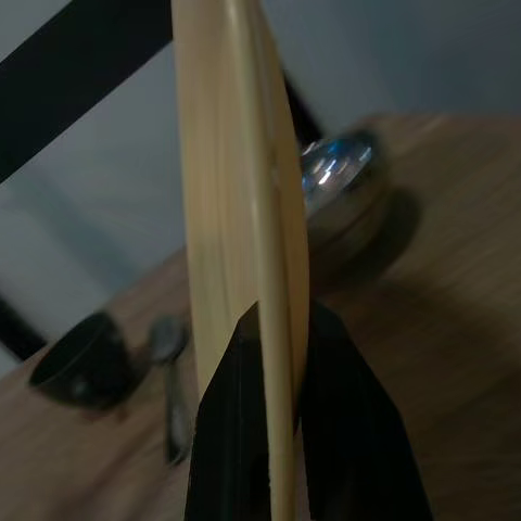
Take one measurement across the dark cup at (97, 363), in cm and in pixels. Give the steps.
Real span ≈ 7.6 cm
Endpoints: (57, 400), (123, 341)
Span in the image = √((123 - 57)² + (400 - 341)²) = 89 px
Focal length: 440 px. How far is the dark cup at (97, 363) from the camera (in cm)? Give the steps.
Distance from the camera = focal length × real span / span in the image = 440 × 7.6 / 89 = 37.6 cm
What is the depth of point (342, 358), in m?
0.076
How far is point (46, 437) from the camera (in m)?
0.416
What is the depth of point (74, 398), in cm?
38.1
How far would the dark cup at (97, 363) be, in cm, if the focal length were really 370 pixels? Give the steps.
Distance from the camera = focal length × real span / span in the image = 370 × 7.6 / 89 = 31.6 cm
